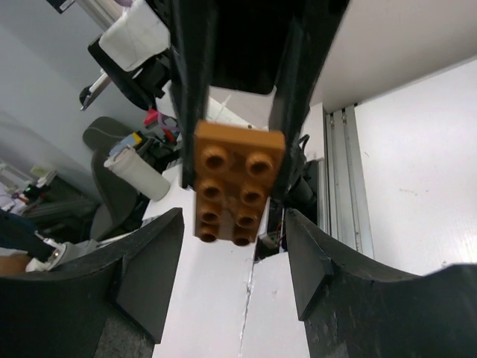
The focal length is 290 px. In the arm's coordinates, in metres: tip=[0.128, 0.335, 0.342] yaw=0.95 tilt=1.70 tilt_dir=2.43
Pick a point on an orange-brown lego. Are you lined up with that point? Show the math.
Orange-brown lego: pixel (237, 159)
Spot straight below the gripper: (233, 214)
Gap right in the image ≈ 0.027 m
Gap up in the image ≈ -0.013 m (as if seen from straight overhead; perspective puts the point's pixel above the landing spot)
Image right, in the arm's axes = (cos(yaw), sin(yaw)) = (cos(0.95), sin(0.95)) = (0.582, 0.813)
Image up, in the arm's axes = (-sin(yaw), cos(yaw)) = (-0.813, 0.582)
Move = gap right * image right + gap up * image up = 0.027 * (0.582, 0.813) + (-0.013) * (-0.813, 0.582) = (0.026, 0.014) m
Target = tip + move = (0.128, 0.335) + (0.026, 0.014) = (0.154, 0.349) m
Distance to move = sqrt(0.026^2 + 0.014^2) = 0.030 m
Lined up (within 0.02 m)? 0.030 >= 0.02, so no
